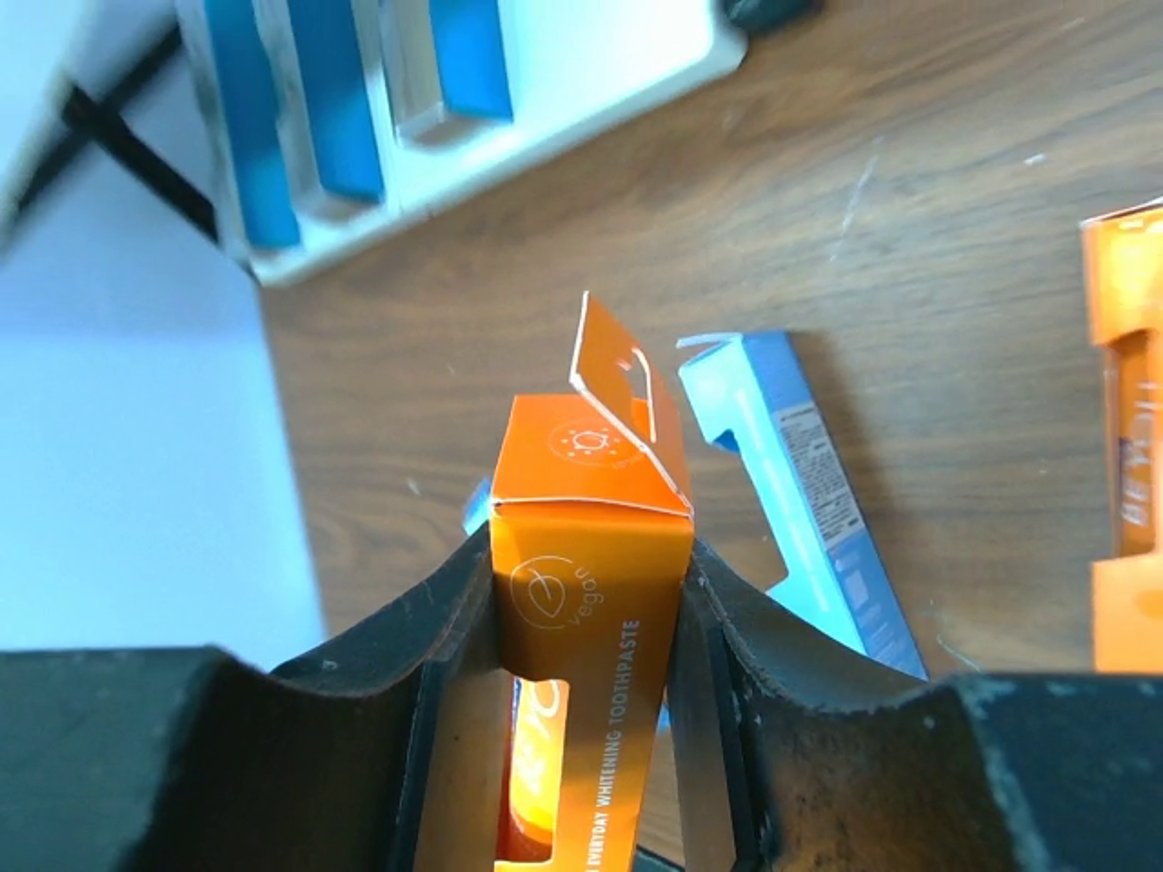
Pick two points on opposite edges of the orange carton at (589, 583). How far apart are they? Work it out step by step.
Actual span ~ 2.8 cm
Opposite edges: (497, 583), (680, 583)
Span in pixels = 680 - 497 = 183 px
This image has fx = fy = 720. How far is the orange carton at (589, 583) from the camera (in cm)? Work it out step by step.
Depth = focal length * actual span / span in pixels = 720 * 2.8 / 183 = 11.0 cm
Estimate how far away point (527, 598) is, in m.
0.111
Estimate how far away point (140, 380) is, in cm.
63.1
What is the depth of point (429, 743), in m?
0.063
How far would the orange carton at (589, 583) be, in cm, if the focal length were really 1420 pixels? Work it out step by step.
Depth = focal length * actual span / span in pixels = 1420 * 2.8 / 183 = 21.7 cm
